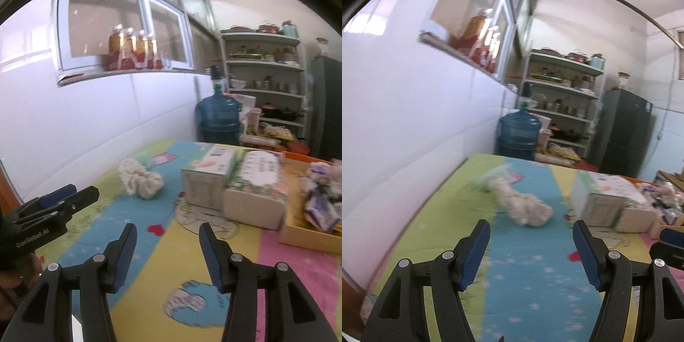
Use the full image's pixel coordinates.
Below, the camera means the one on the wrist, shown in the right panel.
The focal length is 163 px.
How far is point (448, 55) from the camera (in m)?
0.207
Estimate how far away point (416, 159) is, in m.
0.212
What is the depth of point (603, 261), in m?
0.071
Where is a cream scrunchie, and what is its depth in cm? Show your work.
Position in the image: (525, 204)
Edges: (489, 180), (545, 223)
Apparent size = √((545 - 489)² + (223 - 180)²) = 71 px
Real size ≈ 10.4 cm
Depth = focal length × real size / apparent size = 163 × 10.4 / 71 = 23.9 cm
